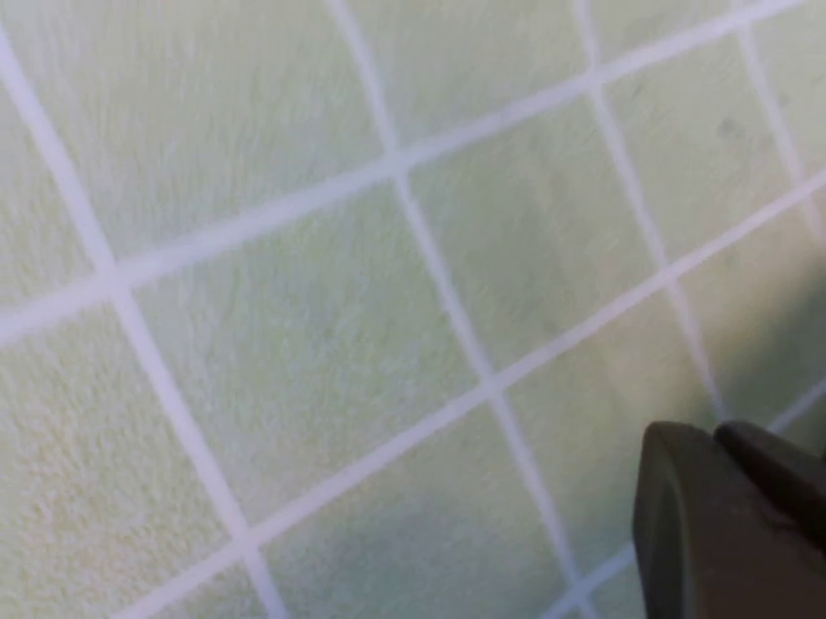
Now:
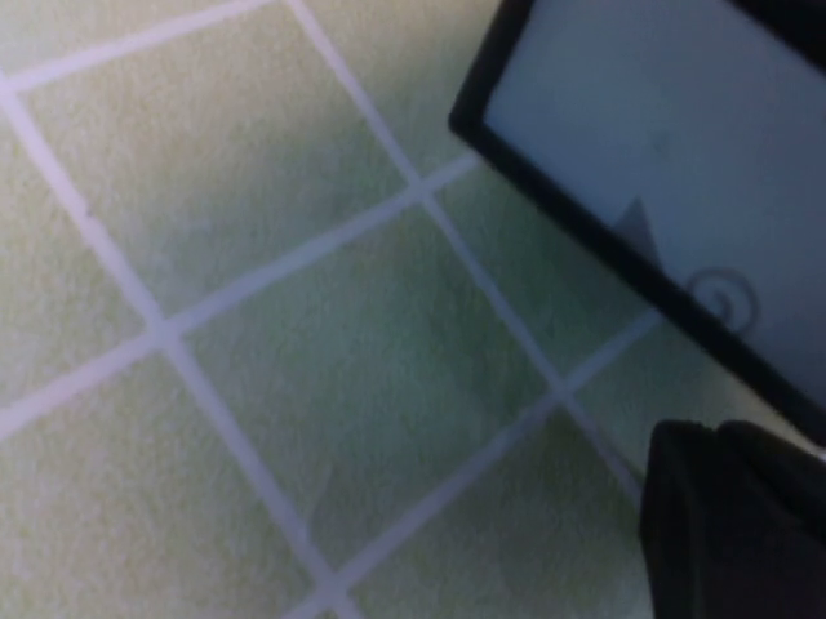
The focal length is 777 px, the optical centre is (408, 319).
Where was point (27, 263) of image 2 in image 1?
out of view
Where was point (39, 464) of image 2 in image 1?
out of view
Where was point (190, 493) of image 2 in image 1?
out of view
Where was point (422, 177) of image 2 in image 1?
[588, 565]
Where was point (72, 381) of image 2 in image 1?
out of view
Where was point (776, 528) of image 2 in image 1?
on the gripper
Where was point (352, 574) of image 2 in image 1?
out of view
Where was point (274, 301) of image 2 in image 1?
out of view
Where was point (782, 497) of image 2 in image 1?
on the gripper
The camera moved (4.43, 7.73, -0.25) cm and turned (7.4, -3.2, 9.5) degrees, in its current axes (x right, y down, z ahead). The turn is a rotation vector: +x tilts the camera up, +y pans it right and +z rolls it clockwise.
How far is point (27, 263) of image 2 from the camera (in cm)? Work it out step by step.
Same point in image 1: out of view, so can't triangulate
Depth by eye ≈ 10.5 cm
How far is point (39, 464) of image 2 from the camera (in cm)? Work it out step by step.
Same point in image 1: out of view, so can't triangulate
Depth by eye ≈ 9.7 cm
